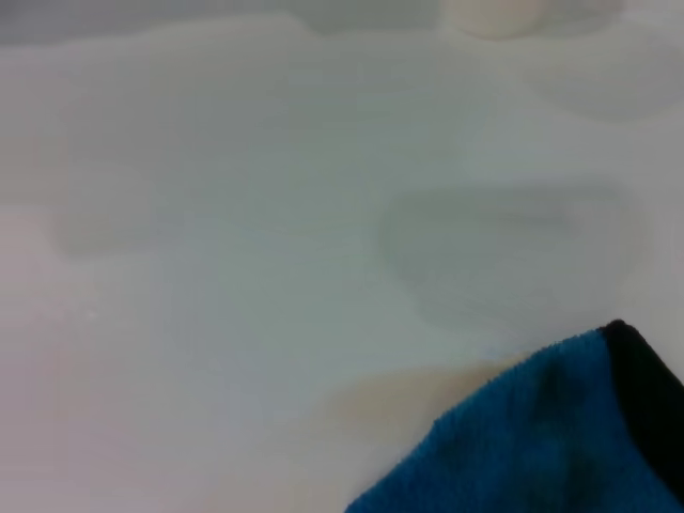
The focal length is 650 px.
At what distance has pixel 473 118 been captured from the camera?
256 millimetres

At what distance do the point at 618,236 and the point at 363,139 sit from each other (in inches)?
3.88

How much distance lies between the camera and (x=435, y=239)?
225mm

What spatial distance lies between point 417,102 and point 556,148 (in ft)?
0.19

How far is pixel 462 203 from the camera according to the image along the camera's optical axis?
0.23m

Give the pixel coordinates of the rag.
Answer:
[533, 442]

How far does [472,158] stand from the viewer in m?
0.24

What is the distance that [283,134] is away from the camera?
0.825 ft

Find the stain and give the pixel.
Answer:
[401,392]

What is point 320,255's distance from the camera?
22.2 cm

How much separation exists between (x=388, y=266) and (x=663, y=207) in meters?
0.10

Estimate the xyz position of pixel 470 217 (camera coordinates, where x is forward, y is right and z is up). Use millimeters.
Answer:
(230, 43, 14)

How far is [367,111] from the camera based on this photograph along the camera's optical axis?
0.26 m

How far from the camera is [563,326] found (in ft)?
0.68

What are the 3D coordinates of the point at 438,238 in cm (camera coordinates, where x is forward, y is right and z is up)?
(22.5, 3.1, 0.7)
